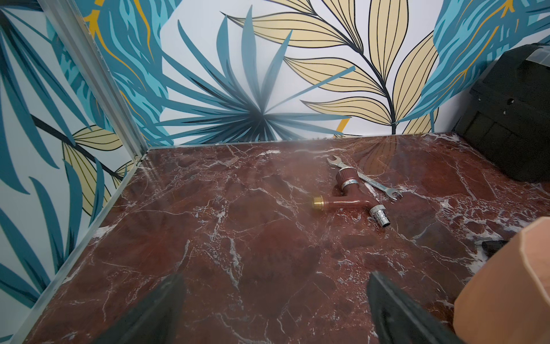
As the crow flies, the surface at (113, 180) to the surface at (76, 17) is 11.2 inches.
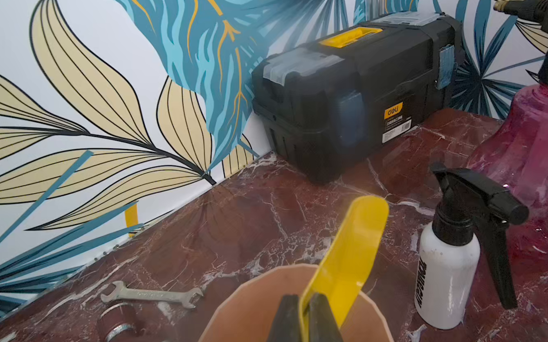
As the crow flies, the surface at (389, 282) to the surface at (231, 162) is 15.1 inches.
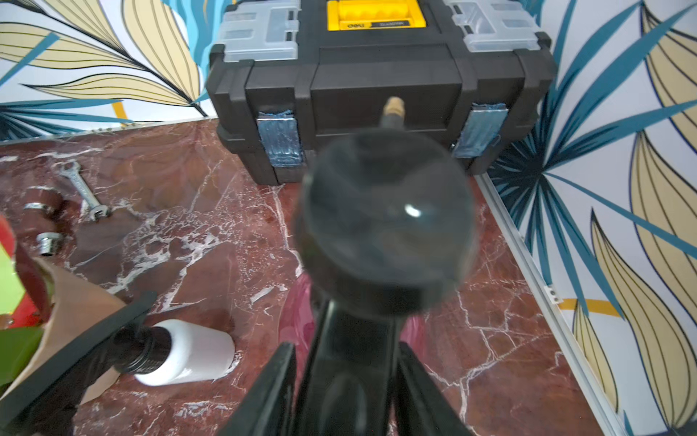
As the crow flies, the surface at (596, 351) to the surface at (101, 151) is 33.0 inches.
